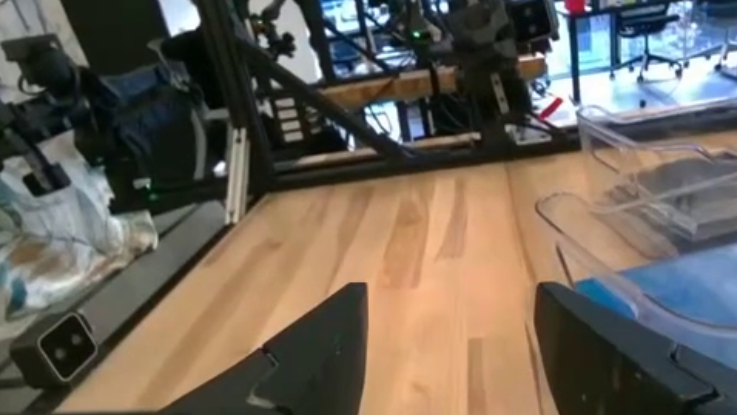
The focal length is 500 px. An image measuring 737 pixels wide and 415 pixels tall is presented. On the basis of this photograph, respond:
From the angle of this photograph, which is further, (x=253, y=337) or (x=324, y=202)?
(x=324, y=202)

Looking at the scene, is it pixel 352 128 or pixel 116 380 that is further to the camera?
pixel 352 128

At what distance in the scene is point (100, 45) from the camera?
10.531 feet

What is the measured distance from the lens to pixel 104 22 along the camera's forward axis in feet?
10.403

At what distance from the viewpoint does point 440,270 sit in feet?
1.537

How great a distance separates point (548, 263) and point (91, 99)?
71.0 centimetres

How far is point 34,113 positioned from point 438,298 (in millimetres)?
619

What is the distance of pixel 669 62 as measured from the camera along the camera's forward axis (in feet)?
11.194

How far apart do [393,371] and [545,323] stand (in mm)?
269

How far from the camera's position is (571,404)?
3.30 inches

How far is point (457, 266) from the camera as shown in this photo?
0.468 m

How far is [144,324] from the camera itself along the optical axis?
493mm

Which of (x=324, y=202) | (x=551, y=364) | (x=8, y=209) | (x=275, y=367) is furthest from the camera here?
(x=8, y=209)

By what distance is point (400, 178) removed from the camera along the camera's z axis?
0.752m

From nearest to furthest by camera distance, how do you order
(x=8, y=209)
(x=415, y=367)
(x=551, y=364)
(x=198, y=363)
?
(x=551, y=364), (x=415, y=367), (x=198, y=363), (x=8, y=209)

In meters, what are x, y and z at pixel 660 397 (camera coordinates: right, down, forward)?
(0.037, 0.024, 0.058)

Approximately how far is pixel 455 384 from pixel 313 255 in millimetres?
271

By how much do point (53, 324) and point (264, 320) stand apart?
0.539 feet

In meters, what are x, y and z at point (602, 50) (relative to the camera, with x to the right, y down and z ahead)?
(1.688, -1.137, 3.496)

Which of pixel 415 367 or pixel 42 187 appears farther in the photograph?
pixel 42 187

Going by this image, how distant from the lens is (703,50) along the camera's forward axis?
334.1 centimetres

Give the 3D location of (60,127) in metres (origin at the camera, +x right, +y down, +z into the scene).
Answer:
(-0.433, -0.112, 0.753)
